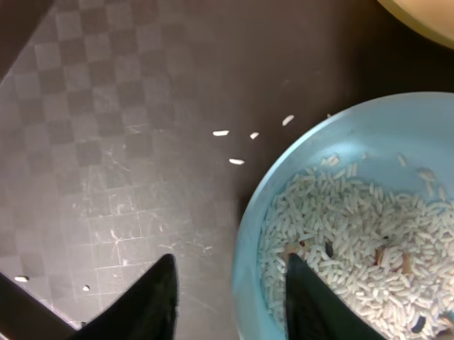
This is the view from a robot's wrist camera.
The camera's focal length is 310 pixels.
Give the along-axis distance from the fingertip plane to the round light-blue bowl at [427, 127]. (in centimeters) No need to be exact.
3 cm.
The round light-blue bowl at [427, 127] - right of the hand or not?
Yep.
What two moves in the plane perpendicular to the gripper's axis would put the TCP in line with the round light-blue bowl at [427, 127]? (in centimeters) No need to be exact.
Right by 7 cm, then up by 4 cm.
